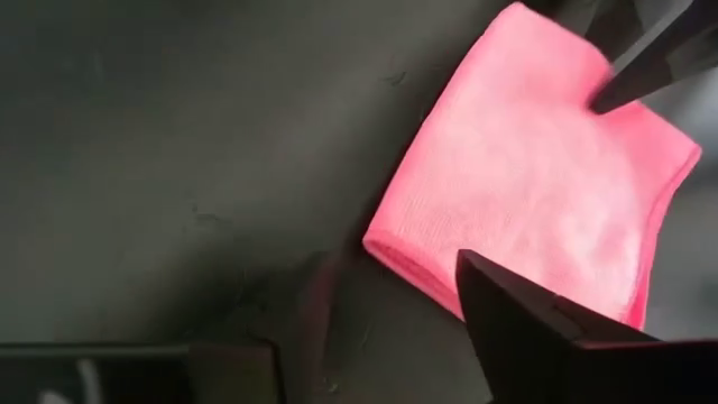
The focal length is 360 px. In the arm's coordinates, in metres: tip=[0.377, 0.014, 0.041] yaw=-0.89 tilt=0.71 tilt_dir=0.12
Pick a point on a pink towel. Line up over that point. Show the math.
Pink towel: pixel (534, 183)
Spot straight below the gripper: (343, 274)
Offset right in the picture ≈ 0.078 m
Offset up in the picture ≈ 0.040 m
Picture right, in the arm's axes = (cos(yaw), sin(yaw)) = (cos(-0.89), sin(-0.89)) = (0.629, -0.777)
Picture up, in the arm's axes = (-sin(yaw), cos(yaw)) = (0.777, 0.629)
Move = offset right × picture right + offset up × picture up = 0.078 × (0.629, -0.777) + 0.040 × (0.777, 0.629) = (0.080, -0.035) m
Target = tip + move = (0.377, 0.014) + (0.080, -0.035) = (0.457, -0.021) m
Distance to move = √(0.080² + (-0.035)²) = 0.087 m
Lined up before the move (within 0.02 m)? 0.087 ≥ 0.02, so no
